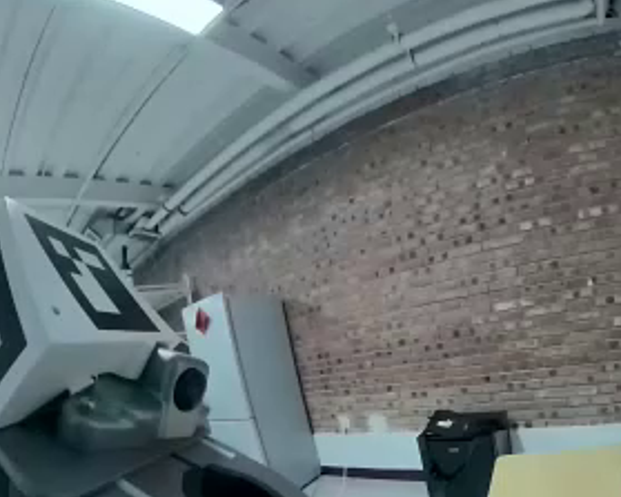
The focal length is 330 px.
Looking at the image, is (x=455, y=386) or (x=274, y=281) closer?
(x=455, y=386)

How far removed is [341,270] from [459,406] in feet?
4.232

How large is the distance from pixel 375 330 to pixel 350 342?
9.08 inches

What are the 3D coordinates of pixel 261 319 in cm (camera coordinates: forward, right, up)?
(266.7, -39.1, -53.6)

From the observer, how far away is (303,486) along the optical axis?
2.199m

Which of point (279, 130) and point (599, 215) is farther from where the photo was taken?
point (279, 130)

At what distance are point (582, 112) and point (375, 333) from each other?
6.237 ft

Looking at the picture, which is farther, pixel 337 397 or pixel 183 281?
pixel 183 281

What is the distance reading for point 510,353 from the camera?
5.337 feet

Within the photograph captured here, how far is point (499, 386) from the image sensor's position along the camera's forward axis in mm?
1636

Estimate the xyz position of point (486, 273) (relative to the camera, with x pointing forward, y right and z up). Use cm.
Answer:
(180.8, 100.6, -9.8)

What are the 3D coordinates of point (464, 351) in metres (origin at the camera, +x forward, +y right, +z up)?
(1.824, 0.915, -0.587)

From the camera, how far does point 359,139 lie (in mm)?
2571

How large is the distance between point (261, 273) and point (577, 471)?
289.0 cm

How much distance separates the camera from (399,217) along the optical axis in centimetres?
225.7

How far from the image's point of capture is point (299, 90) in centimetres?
254.3

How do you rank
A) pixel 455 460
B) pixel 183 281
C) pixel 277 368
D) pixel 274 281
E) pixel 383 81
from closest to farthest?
pixel 455 460 → pixel 383 81 → pixel 277 368 → pixel 274 281 → pixel 183 281

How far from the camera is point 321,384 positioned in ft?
8.347

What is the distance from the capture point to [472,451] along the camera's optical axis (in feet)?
4.146

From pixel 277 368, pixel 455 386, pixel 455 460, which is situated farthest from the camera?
pixel 277 368

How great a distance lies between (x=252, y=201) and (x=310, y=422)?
2.038 metres

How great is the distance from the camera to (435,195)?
6.913ft

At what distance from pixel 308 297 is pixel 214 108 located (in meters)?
1.726
